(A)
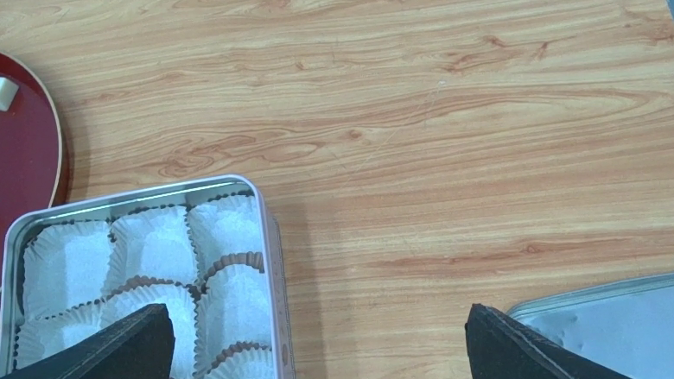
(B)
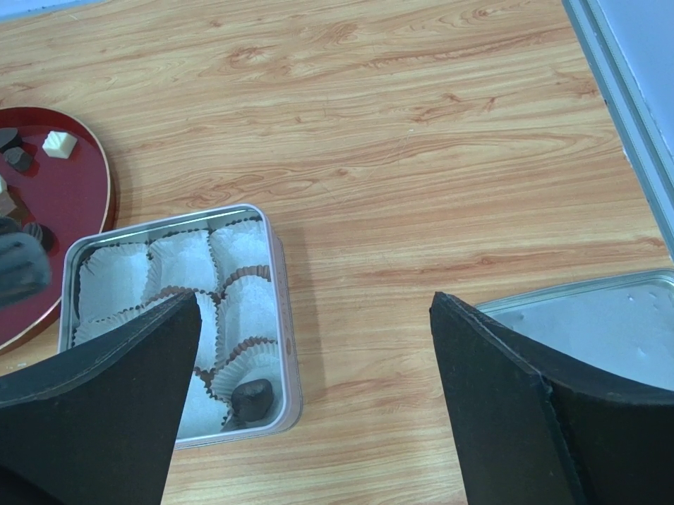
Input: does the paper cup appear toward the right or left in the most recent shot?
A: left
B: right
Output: A
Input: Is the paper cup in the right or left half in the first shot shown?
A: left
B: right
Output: A
